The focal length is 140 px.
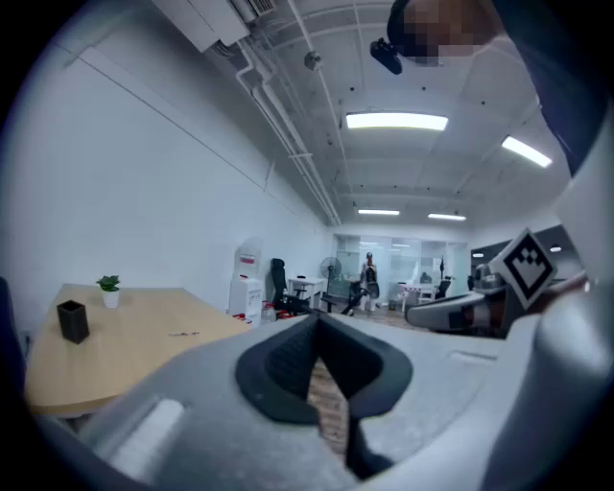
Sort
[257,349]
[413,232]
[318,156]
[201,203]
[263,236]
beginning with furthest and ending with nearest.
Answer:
[413,232], [318,156], [263,236], [201,203], [257,349]

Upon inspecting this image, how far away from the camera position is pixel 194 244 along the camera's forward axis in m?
1.193

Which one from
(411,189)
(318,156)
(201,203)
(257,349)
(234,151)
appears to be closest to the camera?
(257,349)

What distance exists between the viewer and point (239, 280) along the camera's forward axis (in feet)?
5.284

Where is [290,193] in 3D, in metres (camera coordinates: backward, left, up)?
(-2.884, 0.495, 1.043)

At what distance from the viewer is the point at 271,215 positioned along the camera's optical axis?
235.6cm

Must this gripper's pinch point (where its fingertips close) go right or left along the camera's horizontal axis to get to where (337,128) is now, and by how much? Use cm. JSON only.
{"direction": "right", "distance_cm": 31.1}

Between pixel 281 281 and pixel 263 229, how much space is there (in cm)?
95.0

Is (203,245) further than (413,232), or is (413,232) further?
(413,232)

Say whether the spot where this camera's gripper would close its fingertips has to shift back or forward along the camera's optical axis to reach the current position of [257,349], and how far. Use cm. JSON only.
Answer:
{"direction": "back", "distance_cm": 4.8}

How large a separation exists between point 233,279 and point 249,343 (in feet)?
6.223

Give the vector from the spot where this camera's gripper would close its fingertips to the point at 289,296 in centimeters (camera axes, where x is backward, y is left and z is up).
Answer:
(-199.0, 38.4, -75.5)

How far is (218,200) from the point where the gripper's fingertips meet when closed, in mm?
1773

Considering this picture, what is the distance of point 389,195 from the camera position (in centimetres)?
401.1

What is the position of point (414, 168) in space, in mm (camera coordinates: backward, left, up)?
(-2981, -2533, 1899)

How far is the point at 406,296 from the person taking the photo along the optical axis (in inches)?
142.07

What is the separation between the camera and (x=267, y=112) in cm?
132.9

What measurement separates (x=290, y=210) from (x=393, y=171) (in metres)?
2.883

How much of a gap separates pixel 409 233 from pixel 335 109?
14.571ft

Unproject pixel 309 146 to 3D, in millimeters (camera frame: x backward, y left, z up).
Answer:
(-2785, 103, 2103)

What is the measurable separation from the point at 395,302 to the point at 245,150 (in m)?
5.189

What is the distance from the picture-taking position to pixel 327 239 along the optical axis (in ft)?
18.121

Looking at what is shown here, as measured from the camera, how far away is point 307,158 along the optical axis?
7.063ft

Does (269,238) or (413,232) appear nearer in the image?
(269,238)

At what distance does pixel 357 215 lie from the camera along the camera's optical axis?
17.474 ft

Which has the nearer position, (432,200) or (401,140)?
(401,140)

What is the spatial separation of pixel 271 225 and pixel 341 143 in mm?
1754
